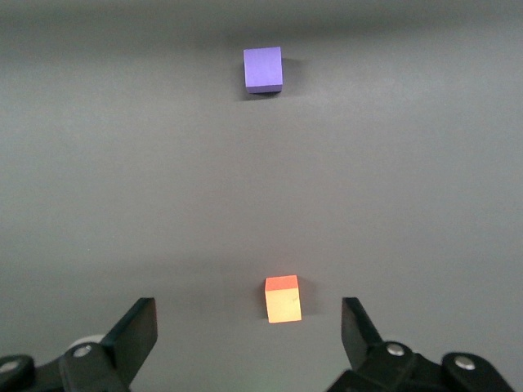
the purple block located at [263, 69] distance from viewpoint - 20.5 inches
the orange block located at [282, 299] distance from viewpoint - 22.5 inches
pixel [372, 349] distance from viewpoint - 4.4 inches
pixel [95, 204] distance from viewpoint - 24.3 inches
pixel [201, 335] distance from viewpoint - 25.5 inches
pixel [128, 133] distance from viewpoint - 23.5 inches
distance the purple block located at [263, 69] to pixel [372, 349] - 19.3 inches
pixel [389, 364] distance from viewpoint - 3.8 inches
